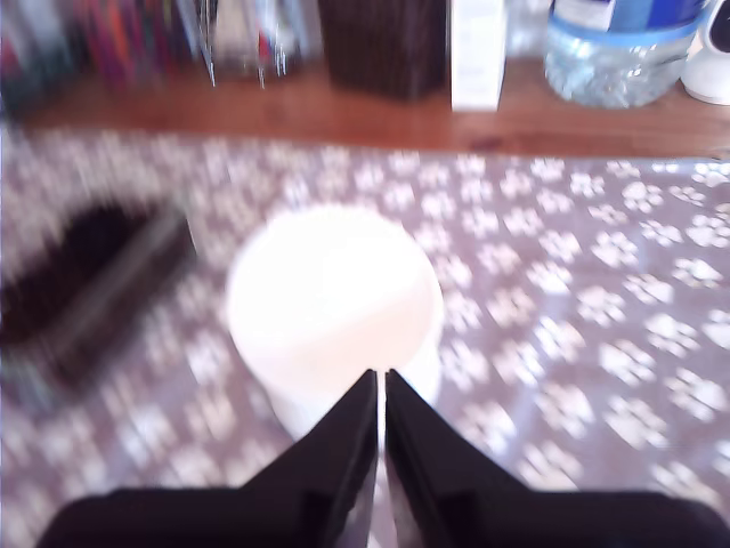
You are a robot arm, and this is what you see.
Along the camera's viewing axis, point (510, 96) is 623 millimeters out.
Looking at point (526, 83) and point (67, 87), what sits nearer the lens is point (526, 83).
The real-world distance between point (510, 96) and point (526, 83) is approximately 36 millimeters.
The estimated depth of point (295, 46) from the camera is 723 millimeters.
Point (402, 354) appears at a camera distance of 317 millimeters.
